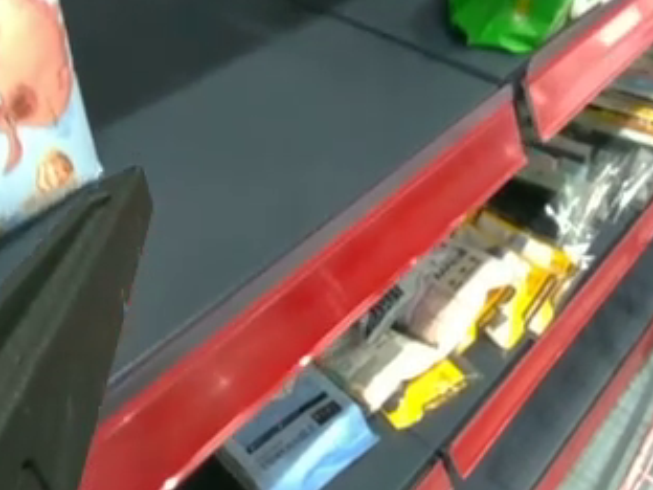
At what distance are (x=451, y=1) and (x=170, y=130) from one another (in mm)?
183

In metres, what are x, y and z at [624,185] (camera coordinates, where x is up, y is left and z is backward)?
(0.076, -0.383, -0.846)

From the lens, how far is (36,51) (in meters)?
0.263

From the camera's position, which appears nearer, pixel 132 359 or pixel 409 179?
pixel 132 359

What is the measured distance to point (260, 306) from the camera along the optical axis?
0.906ft

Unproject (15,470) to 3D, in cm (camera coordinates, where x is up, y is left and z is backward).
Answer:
(-2.6, 3.5, -8.2)

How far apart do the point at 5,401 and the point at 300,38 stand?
1.194 feet

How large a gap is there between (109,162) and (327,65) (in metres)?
0.135

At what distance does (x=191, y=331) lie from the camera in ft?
0.854

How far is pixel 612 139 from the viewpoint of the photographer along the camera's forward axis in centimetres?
88.5

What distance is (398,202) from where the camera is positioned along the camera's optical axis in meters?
0.319

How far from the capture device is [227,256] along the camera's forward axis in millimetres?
284

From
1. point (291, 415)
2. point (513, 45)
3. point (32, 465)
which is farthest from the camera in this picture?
point (291, 415)

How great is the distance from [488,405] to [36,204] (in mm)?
524

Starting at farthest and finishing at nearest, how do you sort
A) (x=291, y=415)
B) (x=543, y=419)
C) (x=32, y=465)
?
1. (x=543, y=419)
2. (x=291, y=415)
3. (x=32, y=465)

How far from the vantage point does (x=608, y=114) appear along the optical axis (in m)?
0.950

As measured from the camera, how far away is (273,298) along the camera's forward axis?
27.9 cm

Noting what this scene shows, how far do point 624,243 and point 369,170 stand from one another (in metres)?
0.596

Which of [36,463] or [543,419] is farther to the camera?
[543,419]

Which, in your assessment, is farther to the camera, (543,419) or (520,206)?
(543,419)

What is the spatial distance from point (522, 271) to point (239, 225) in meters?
0.500

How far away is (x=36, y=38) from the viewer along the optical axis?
0.261 m

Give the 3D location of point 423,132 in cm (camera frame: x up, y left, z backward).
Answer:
(5.6, -5.0, -34.0)
